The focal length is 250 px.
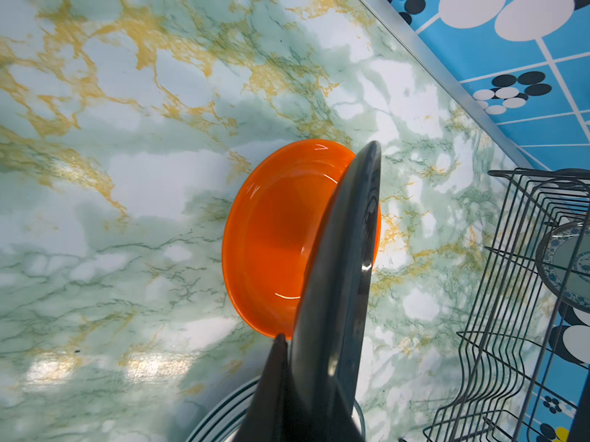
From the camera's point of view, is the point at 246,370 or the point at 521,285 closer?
the point at 246,370

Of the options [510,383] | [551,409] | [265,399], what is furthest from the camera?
[551,409]

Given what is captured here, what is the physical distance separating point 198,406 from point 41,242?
0.163 meters

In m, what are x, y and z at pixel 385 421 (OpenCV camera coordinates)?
(0.122, 0.254, 0.350)

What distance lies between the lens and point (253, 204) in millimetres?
181

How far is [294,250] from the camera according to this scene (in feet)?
0.704

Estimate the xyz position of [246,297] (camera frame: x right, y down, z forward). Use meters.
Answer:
(-0.035, 0.052, 0.186)

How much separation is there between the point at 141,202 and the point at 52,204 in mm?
44

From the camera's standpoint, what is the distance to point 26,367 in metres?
0.151

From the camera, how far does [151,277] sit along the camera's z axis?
0.174 meters

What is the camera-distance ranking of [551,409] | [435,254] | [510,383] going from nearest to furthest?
[435,254] → [510,383] → [551,409]

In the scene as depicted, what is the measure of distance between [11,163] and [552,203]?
0.781 meters

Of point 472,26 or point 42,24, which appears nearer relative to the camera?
point 42,24

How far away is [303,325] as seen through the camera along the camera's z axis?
0.069 metres

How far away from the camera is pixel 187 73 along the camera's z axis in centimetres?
15.9

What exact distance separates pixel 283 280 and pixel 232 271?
0.056 m

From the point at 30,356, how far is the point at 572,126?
2.063 feet

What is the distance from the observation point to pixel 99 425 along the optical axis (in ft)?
0.582

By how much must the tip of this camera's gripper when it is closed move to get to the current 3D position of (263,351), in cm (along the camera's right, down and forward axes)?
(-2.8, 6.6, 13.5)

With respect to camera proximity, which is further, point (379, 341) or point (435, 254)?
point (435, 254)

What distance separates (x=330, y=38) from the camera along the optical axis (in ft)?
0.673

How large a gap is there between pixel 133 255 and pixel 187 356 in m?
0.088

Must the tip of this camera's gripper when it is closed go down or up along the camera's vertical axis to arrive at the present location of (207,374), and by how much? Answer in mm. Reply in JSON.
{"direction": "down", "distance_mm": 72}

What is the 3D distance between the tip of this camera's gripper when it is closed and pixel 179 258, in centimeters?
11.9

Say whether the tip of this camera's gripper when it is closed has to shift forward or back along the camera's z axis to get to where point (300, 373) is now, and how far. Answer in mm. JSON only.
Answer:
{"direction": "back", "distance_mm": 32}

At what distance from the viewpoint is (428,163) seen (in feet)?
0.980

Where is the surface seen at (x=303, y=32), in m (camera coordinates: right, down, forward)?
(0.007, -0.143, 0.193)
